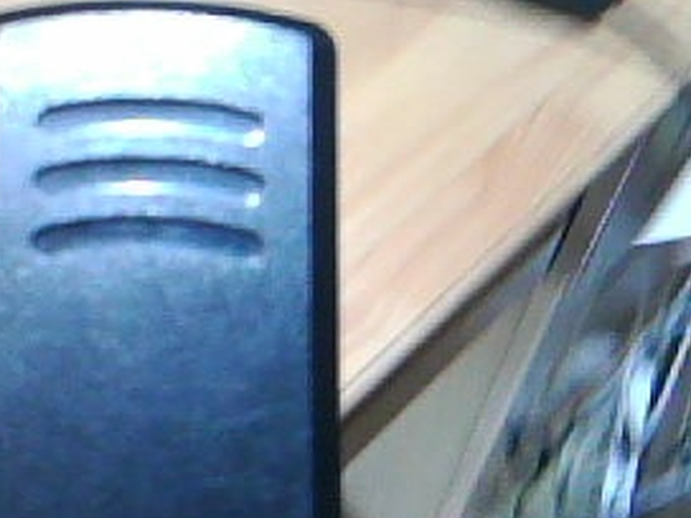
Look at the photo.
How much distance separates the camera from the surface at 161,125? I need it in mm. 105 millimeters.
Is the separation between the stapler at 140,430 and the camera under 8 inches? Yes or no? Yes.
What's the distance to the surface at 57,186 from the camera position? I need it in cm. 10.2 centimeters.
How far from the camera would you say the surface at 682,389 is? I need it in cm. 128.5 centimeters.
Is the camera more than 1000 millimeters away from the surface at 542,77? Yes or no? No.
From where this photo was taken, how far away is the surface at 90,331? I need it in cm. 9.7 centimeters.
